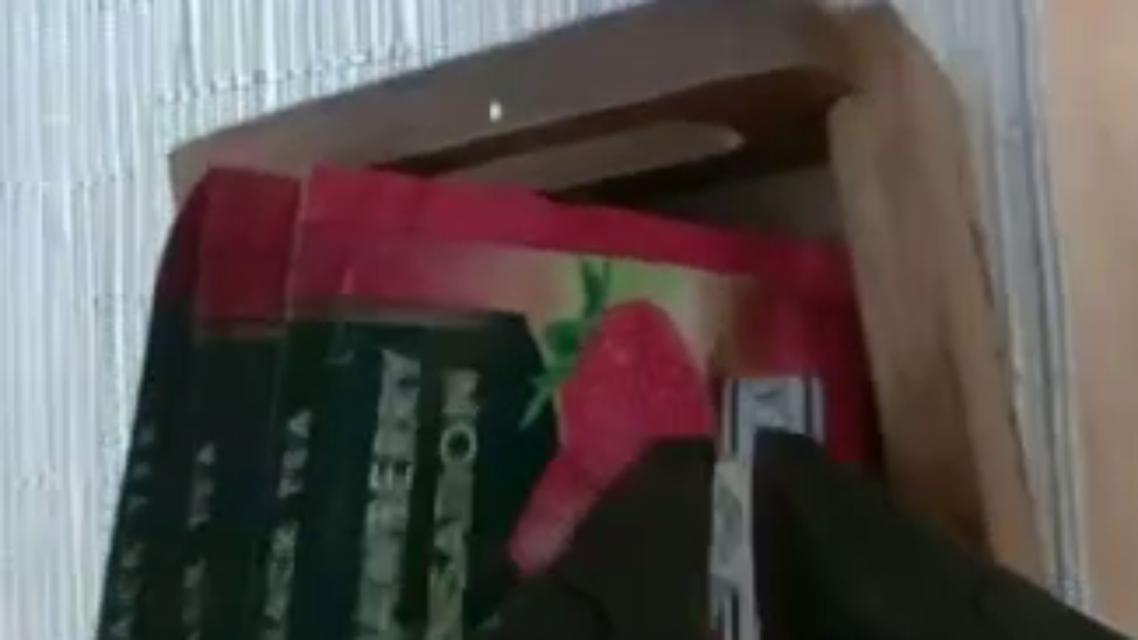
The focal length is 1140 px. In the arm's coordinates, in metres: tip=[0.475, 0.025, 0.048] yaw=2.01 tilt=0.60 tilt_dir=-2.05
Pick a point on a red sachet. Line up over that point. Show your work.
Red sachet: pixel (537, 375)
Spot straight below the gripper: (825, 439)
Error right in the image: about -0.015 m
Error up in the image: about 0.009 m
Image right, in the arm's axes = (cos(yaw), sin(yaw)) = (cos(2.01), sin(2.01)) = (-0.425, 0.905)
Image up, in the arm's axes = (-sin(yaw), cos(yaw)) = (-0.905, -0.425)
Move = error right * image right + error up * image up = -0.015 * (-0.425, 0.905) + 0.009 * (-0.905, -0.425) = (-0.002, -0.017) m
New position = tip + move = (0.475, 0.025) + (-0.002, -0.017) = (0.473, 0.008) m
Distance to move = sqrt((-0.002)^2 + (-0.017)^2) = 0.017 m
Already lined up (within 0.02 m)? 0.017 < 0.02, so yes
